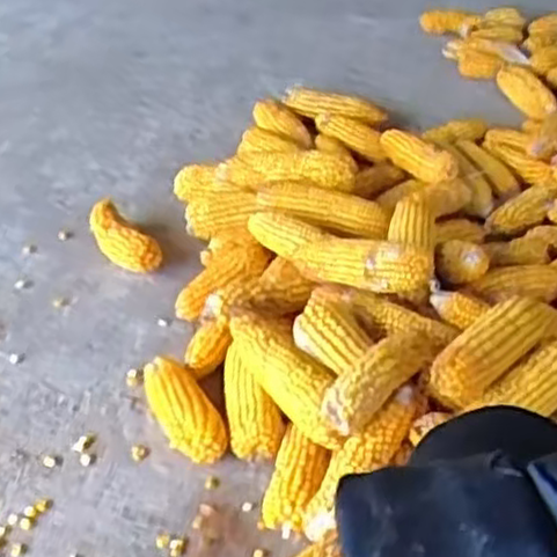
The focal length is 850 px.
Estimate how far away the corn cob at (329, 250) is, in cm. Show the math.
Edge pixels: (248, 228), (432, 276)
Physical size ≈ 20.8 cm
Size in pixels = √((432 - 248)² + (276 - 228)²) = 190 px
Depth = focal length · physical size / size in pixels = 850 · 20.8 / 190 = 93.1 cm
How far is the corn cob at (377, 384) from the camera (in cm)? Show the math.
Edge pixels: (421, 333), (328, 427)
Physical size ≈ 12.2 cm
Size in pixels = √((421 - 328)² + (427 - 333)²) = 132 px
Depth = focal length · physical size / size in pixels = 850 · 12.2 / 132 = 78.6 cm
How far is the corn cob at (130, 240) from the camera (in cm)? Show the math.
Edge pixels: (89, 212), (157, 270)
Physical size ≈ 10.7 cm
Size in pixels = √((157 - 89)² + (270 - 212)²) = 89 px
Depth = focal length · physical size / size in pixels = 850 · 10.7 / 89 = 102.2 cm
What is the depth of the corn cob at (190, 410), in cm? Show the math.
Edge pixels: (155, 357), (214, 463)
Physical size ≈ 11.9 cm
Size in pixels = √((214 - 155)² + (463 - 357)²) = 121 px
Depth = focal length · physical size / size in pixels = 850 · 11.9 / 121 = 83.6 cm
